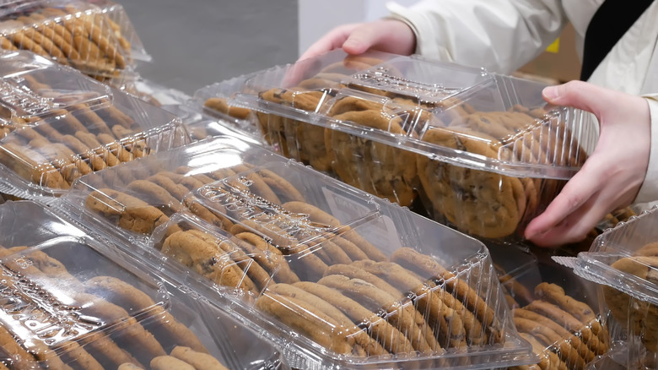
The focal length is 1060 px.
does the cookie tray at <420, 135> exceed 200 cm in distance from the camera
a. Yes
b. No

b

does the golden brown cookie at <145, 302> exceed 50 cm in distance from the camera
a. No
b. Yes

b

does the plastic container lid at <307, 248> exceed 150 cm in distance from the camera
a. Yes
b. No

b

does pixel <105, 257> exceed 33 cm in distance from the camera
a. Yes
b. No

a

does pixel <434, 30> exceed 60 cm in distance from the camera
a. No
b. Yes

b

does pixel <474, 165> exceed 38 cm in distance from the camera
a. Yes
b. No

a

